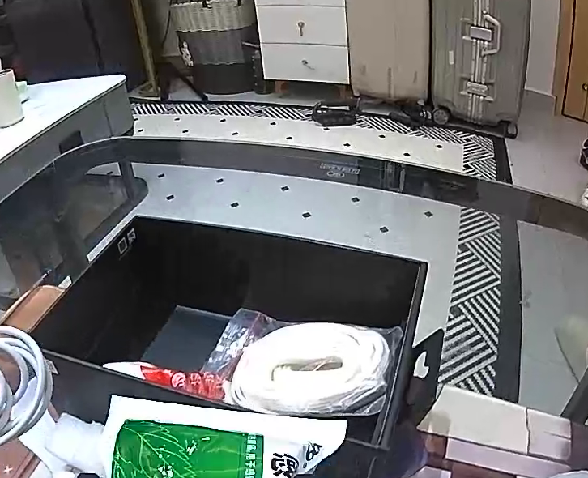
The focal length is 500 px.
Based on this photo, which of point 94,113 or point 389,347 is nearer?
point 389,347

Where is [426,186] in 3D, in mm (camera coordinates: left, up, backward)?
(-141, 60, -517)

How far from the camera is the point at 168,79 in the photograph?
2.322m

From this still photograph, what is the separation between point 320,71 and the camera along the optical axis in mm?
1869

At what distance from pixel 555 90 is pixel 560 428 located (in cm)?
218.2

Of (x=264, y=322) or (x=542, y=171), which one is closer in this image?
(x=264, y=322)

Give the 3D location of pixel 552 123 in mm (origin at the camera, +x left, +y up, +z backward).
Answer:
(-1117, 554, -1907)

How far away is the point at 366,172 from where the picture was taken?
52.5 centimetres

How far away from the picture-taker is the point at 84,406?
0.219 metres

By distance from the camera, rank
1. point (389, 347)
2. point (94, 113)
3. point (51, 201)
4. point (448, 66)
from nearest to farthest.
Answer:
point (389, 347) → point (51, 201) → point (94, 113) → point (448, 66)

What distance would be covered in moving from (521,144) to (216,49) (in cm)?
123.9

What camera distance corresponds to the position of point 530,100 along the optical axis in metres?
2.051

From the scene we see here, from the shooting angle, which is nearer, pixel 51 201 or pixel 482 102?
pixel 51 201

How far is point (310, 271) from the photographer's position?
280 millimetres

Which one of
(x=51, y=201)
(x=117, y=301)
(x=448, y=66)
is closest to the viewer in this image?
(x=117, y=301)

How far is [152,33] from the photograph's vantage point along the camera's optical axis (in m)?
2.218

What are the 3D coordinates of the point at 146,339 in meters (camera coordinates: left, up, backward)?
(0.095, -0.064, -0.305)

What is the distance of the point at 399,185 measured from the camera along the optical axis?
20.55 inches

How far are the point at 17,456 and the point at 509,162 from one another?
163.8 centimetres

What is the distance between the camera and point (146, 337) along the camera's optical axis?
306 mm

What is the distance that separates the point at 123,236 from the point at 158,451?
0.194m

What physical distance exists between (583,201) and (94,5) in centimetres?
197.5

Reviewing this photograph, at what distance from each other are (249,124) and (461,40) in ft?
2.709
